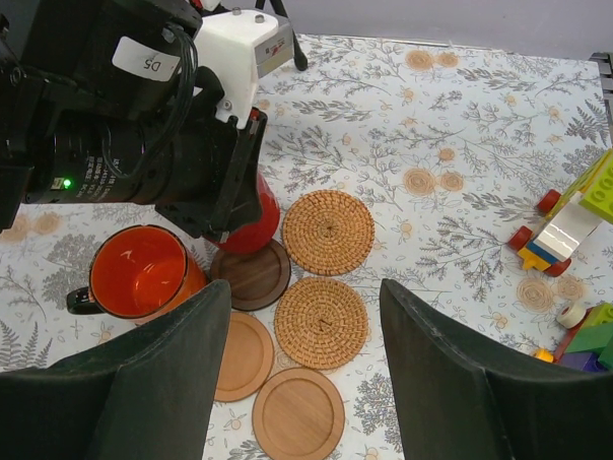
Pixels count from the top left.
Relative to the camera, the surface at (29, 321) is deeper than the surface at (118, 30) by 0.271 meters.
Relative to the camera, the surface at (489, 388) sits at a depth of 0.059 meters.
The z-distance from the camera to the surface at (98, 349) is 0.083 meters.
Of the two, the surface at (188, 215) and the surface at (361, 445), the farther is the surface at (361, 445).
